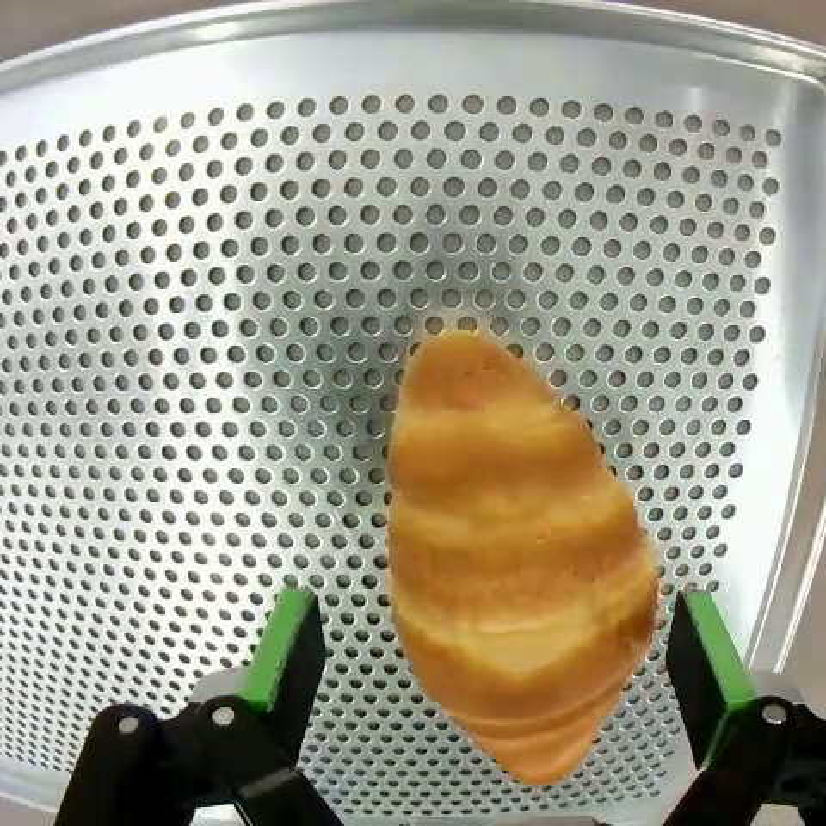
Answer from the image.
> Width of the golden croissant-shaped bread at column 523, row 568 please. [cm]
approximately 6.3 centimetres
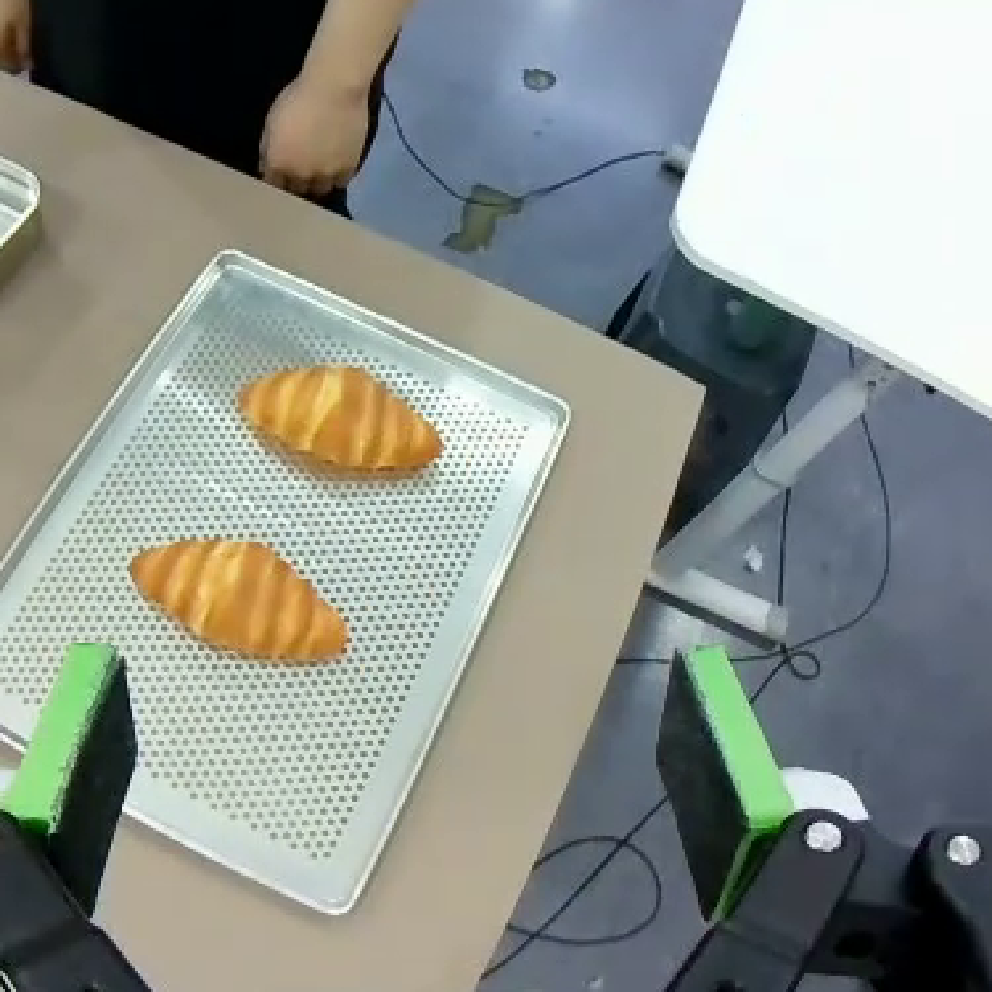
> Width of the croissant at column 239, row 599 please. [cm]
approximately 6.8 centimetres
